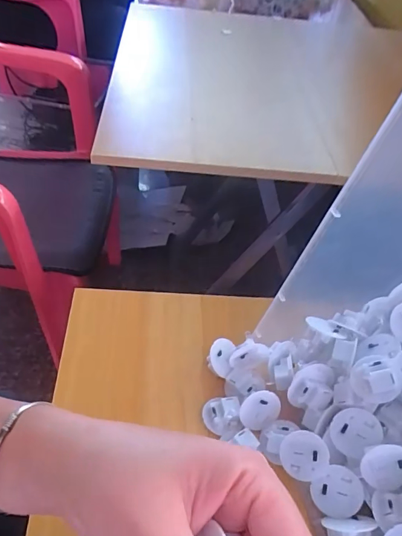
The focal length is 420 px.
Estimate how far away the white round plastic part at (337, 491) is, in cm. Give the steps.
Edge pixels: (337, 464), (337, 519)
Actual size ≈ 3.8 cm
Apparent size = 519 - 464 = 55 px
Distance = focal length * actual size / apparent size = 420 * 3.8 / 55 = 29.0 cm
